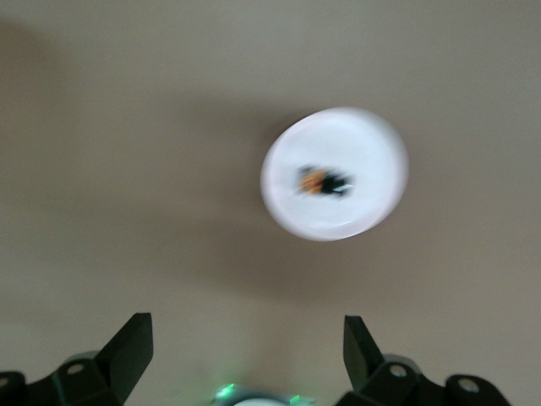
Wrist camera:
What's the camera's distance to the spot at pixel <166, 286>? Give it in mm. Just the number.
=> 540
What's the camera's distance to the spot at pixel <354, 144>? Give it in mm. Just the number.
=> 438
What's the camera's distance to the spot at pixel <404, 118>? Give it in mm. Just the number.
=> 432
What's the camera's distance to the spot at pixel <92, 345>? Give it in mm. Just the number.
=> 595
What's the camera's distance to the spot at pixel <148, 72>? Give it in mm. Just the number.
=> 417
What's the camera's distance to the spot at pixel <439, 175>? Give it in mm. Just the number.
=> 460
